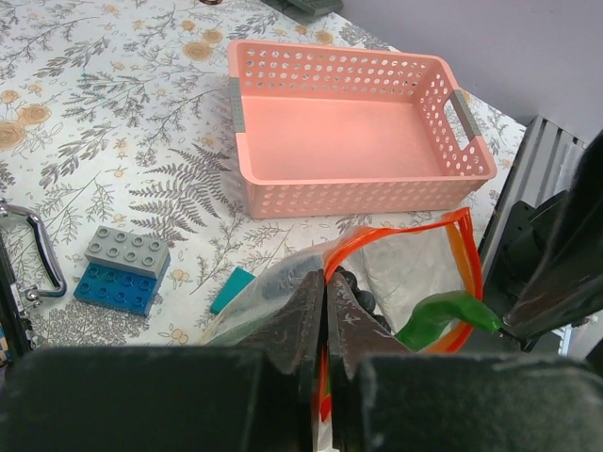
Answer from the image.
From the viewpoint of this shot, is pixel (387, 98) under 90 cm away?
Yes.
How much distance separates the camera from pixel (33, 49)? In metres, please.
0.530
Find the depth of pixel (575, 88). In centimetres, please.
60.8
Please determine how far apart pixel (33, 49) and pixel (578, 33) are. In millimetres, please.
740
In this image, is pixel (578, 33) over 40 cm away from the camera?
Yes.
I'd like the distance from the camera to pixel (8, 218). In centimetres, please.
41.6
